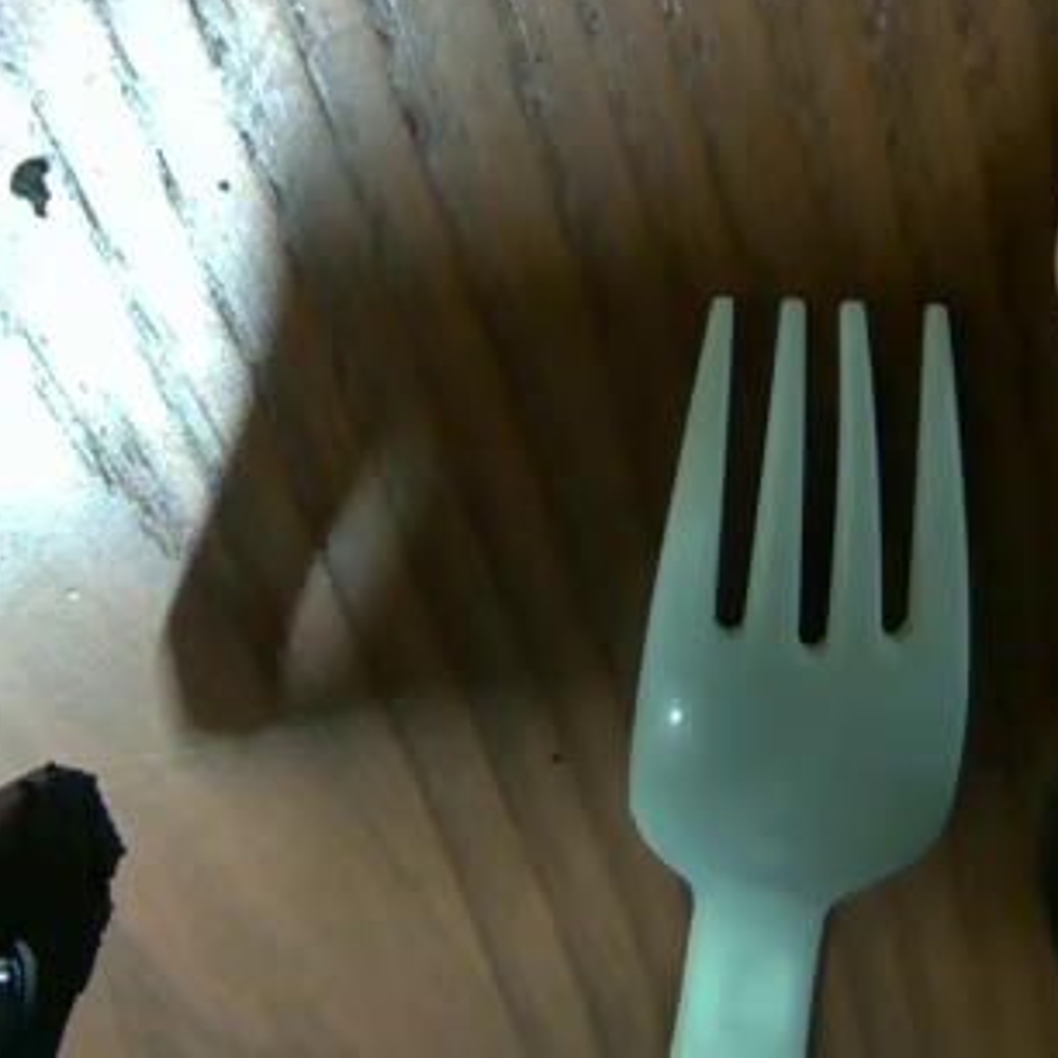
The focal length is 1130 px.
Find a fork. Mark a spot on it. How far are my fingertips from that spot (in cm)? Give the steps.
Where the fingertips would meet: pixel (551, 837), depth ≈ 9.5 cm
Fork: pixel (796, 745), depth ≈ 8.5 cm
Ahead = object depth − fingertip depth = 8.5 − 9.5 = -1.0 cm
Right of the fingertips ≈ 1.9 cm
Down from the fingertips ≈ -1.1 cm
Distance = √(ahead² + right² + down²) = √((-1.0)² + 1.9² + (-1.1)²) = 2.4 cm
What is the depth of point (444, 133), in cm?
7.7
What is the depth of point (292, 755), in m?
0.105
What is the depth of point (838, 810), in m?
0.088
